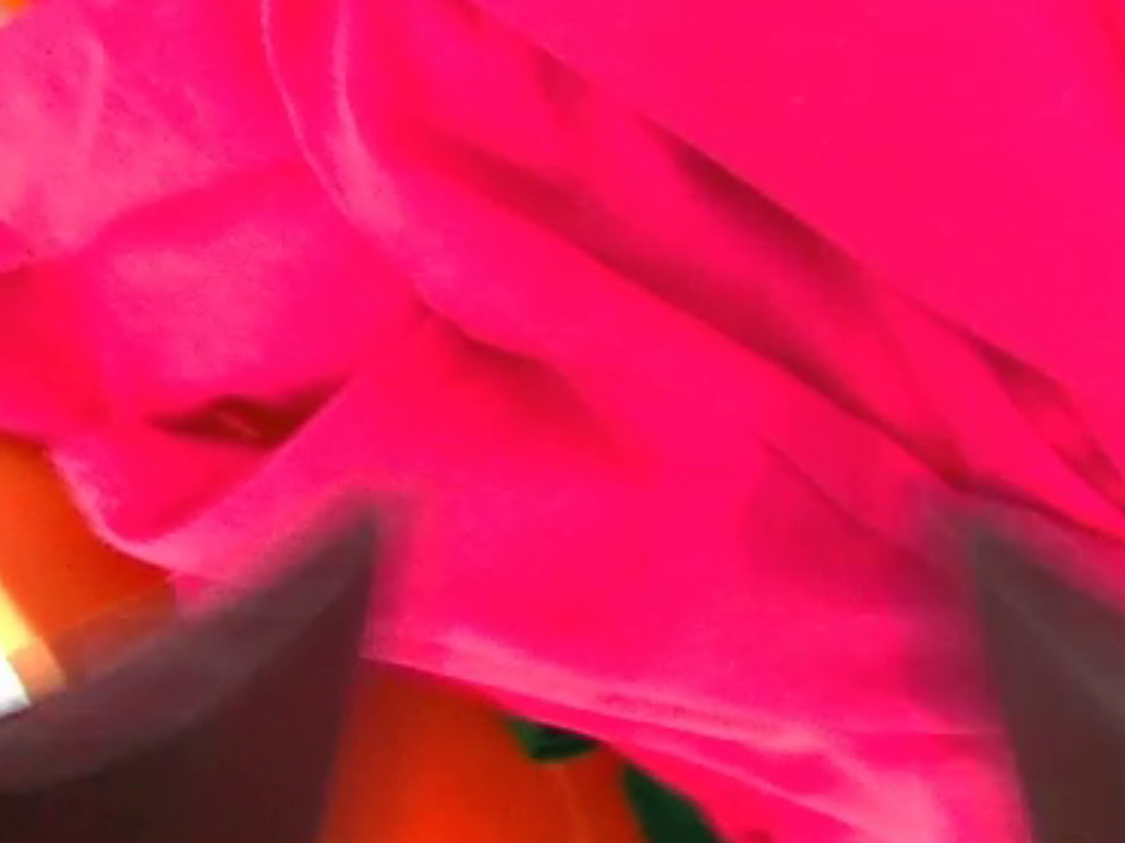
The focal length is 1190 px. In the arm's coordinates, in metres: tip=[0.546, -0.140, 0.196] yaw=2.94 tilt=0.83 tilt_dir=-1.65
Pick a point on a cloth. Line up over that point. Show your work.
Cloth: pixel (680, 104)
Going straight down, the gripper lands at: (690, 480)
Gap right in the picture ≈ 0.000 m
Gap up in the picture ≈ 0.053 m
Picture right, in the arm's axes = (cos(yaw), sin(yaw)) = (cos(2.94), sin(2.94)) = (-0.980, 0.200)
Picture up, in the arm's axes = (-sin(yaw), cos(yaw)) = (-0.200, -0.980)
Move = gap right × picture right + gap up × picture up = 0.000 × (-0.980, 0.200) + 0.053 × (-0.200, -0.980) = (-0.011, -0.052) m
New position = tip + move = (0.546, -0.140) + (-0.011, -0.052) = (0.535, -0.192) m
Distance to move = √((-0.011)² + (-0.052)²) = 0.053 m
Already lined up (within 0.02 m)? 0.053 ≥ 0.02, so no
